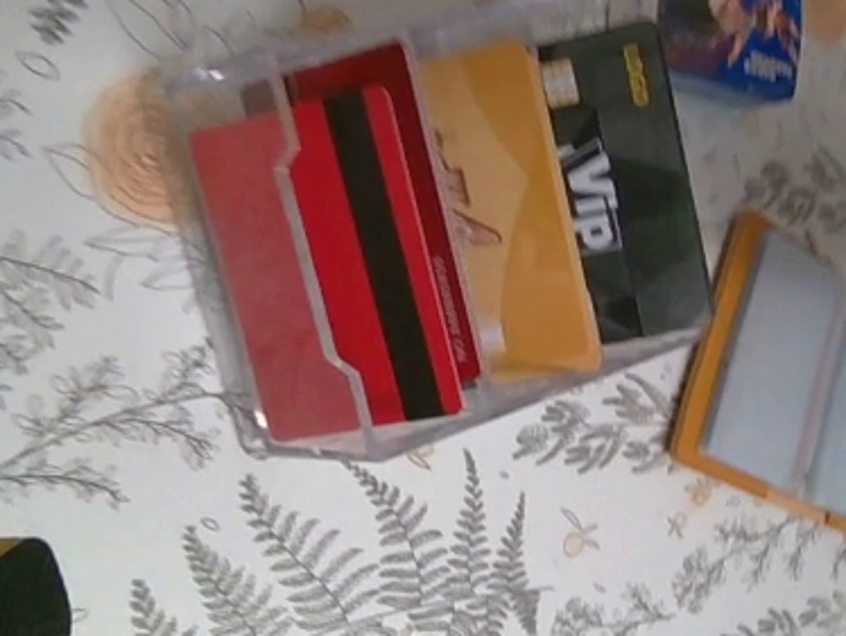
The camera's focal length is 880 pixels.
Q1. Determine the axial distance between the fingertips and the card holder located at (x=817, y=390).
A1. approx. 23.5 cm

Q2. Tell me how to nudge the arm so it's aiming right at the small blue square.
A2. 8.9 cm right and 1.4 cm up

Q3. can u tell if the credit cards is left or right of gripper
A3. left

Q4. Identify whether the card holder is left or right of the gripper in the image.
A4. right

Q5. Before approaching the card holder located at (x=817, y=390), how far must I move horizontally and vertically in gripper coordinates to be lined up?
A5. 14.0 cm right and 13.9 cm down

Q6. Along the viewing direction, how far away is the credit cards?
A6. approx. 21.5 cm

